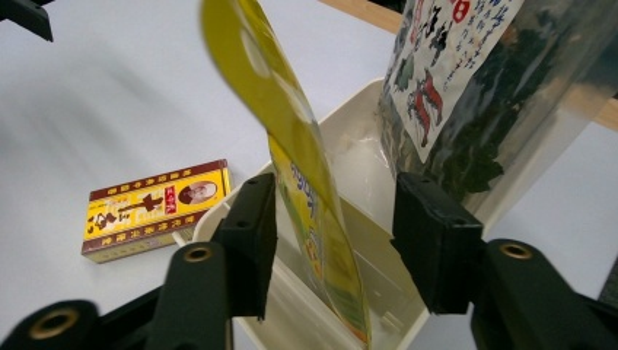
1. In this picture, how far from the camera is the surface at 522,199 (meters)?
0.274 meters.
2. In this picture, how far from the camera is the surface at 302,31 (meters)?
0.427 meters.
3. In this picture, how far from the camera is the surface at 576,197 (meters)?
0.272 meters.
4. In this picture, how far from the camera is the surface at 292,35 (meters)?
0.422 meters.
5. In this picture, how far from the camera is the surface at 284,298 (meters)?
0.229 meters.
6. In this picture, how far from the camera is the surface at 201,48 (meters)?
0.419 meters.
